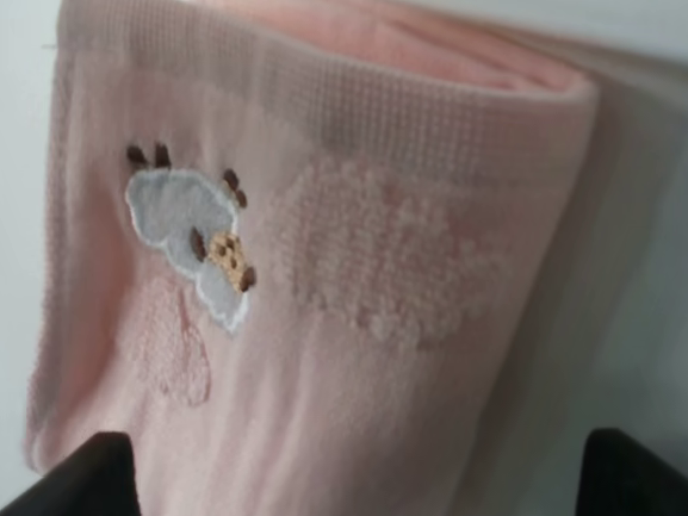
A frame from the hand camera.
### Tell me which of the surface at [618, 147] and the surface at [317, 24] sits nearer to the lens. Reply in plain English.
It looks like the surface at [618, 147] is nearer.

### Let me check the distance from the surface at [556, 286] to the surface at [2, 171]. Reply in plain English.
That's roughly 277 mm.

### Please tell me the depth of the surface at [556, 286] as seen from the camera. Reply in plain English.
Around 118 mm.

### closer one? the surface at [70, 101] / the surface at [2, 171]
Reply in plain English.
The surface at [70, 101] is closest.

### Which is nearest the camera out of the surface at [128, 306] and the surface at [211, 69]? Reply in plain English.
It's the surface at [211, 69].

